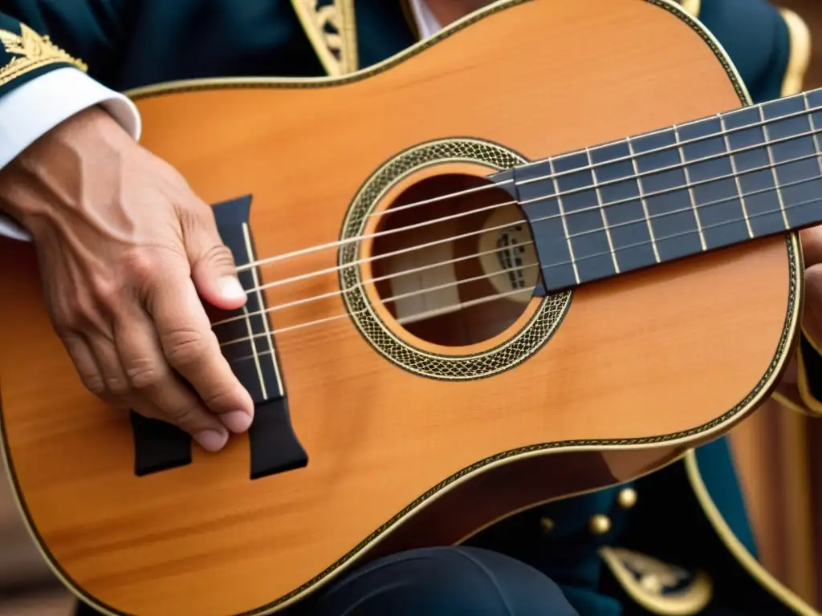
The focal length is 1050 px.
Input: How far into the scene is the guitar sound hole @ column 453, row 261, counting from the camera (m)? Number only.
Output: 0.480
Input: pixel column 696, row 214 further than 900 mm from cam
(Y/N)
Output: N
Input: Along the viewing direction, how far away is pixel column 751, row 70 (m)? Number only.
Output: 0.536
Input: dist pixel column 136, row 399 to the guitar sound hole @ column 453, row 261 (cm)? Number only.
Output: 15.3
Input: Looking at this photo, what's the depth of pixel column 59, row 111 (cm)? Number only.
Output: 45.3
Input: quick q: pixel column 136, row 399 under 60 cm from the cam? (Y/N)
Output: Y
